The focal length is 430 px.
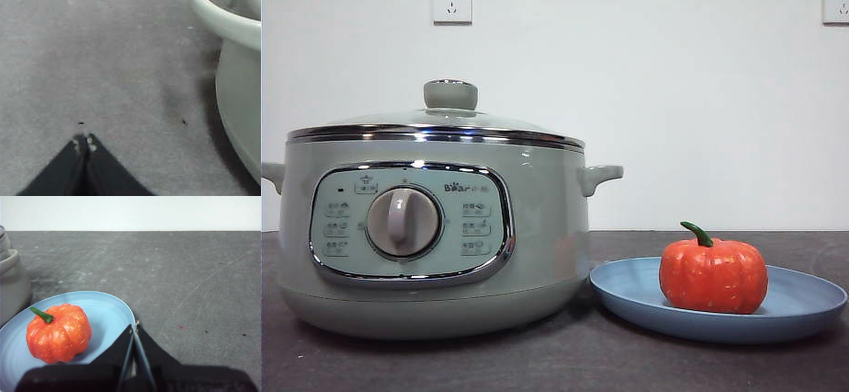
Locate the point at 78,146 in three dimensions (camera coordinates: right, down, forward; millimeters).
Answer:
(-14, 14, 120)

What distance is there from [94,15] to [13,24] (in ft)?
0.271

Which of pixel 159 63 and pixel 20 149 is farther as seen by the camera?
pixel 159 63

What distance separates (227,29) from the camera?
0.186 meters

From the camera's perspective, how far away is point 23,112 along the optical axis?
12.44 inches

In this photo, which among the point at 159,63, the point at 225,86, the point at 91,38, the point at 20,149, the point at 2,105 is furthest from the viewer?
the point at 91,38

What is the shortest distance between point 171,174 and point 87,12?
0.219 meters

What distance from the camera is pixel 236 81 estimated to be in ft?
0.805

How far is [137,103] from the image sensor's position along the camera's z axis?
12.91 inches

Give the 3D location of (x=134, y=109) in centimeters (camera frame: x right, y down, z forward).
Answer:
(0.3, 0.9, 32.2)

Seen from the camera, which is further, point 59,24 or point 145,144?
point 59,24

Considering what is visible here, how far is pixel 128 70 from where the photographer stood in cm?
36.0

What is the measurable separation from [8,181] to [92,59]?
141mm

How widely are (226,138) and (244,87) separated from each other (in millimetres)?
73

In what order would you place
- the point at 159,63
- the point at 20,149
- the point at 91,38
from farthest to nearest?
the point at 91,38
the point at 159,63
the point at 20,149

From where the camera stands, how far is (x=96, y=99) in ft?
1.082

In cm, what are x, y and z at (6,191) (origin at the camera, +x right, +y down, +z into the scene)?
(-7.6, 5.7, 26.2)

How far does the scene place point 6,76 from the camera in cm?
34.9

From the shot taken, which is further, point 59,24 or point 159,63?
point 59,24

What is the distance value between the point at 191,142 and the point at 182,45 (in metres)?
0.119

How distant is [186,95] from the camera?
336 millimetres

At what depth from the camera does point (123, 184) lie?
9.9cm

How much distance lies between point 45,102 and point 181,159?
0.364 feet
